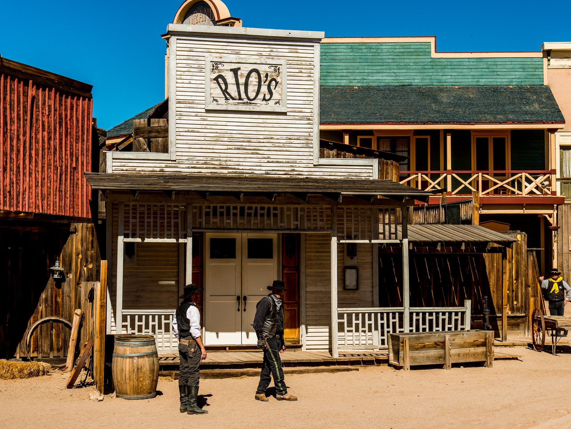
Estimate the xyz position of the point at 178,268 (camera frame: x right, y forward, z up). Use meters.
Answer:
(-2.07, 11.72, -1.05)

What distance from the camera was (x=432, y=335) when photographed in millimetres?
10842

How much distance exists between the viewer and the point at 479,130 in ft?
71.2

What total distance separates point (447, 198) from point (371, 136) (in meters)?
3.56

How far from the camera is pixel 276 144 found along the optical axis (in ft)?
40.4

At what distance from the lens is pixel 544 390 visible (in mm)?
9297

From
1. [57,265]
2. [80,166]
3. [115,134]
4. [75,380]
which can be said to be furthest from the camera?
[115,134]

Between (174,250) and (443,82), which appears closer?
(174,250)

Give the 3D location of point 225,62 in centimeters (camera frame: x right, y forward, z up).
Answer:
(-121, 1220, 305)

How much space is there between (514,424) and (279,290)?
11.5 feet

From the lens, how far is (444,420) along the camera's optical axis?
25.1ft

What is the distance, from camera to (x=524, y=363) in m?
11.4

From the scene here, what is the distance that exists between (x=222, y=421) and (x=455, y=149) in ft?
57.1

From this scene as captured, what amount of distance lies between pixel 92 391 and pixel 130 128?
48.3ft

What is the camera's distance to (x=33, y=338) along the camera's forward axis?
1063 cm

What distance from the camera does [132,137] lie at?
1384 cm

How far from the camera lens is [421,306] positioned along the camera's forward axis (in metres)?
13.9

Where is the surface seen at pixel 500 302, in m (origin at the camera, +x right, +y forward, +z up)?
(5.00, 14.23, -2.05)

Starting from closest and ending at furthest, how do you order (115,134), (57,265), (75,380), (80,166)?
1. (75,380)
2. (57,265)
3. (80,166)
4. (115,134)

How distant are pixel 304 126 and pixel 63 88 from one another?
202 inches

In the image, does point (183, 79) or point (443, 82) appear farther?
point (443, 82)

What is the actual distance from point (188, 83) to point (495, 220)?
14.5 m

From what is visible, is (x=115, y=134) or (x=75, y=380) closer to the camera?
(x=75, y=380)
